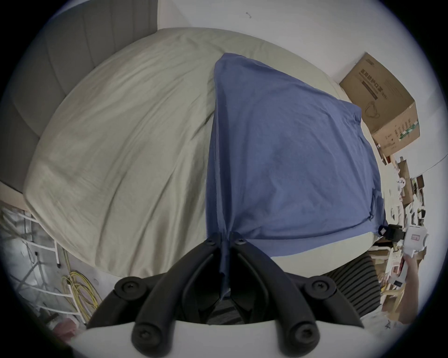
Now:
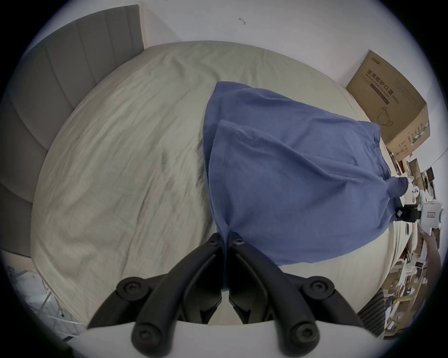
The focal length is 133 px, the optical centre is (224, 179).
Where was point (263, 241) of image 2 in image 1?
[248, 129]
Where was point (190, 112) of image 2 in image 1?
[203, 66]
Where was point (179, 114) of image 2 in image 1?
[196, 66]
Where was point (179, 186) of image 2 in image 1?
[194, 94]
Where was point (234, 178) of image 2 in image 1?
[230, 95]
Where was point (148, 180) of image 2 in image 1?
[172, 91]
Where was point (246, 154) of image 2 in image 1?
[238, 87]
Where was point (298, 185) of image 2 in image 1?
[274, 109]
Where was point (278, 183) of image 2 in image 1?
[259, 104]
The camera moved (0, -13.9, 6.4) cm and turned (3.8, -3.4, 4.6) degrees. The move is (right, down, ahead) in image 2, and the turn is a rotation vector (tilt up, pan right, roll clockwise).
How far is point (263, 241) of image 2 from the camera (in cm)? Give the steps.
In image 1: (248, 129)
Lens distortion: too large to triangulate
Depth by eye ~ 13.6 cm
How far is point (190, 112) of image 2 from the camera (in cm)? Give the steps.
In image 1: (203, 66)
Lens distortion: too large to triangulate
Depth by eye ~ 19.2 cm
